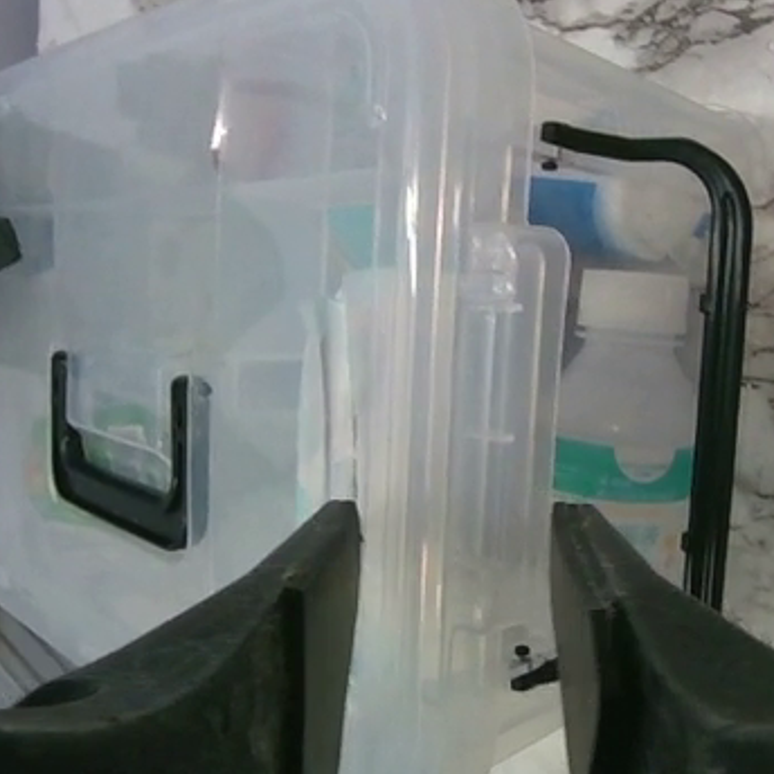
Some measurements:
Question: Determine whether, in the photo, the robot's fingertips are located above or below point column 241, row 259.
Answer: Below.

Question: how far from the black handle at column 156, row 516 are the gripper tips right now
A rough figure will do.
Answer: 9 cm.

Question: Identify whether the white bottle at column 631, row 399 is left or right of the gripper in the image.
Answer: Right.

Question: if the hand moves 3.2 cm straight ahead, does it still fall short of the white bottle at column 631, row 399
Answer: Yes.

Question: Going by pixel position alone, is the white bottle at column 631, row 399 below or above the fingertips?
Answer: Above.

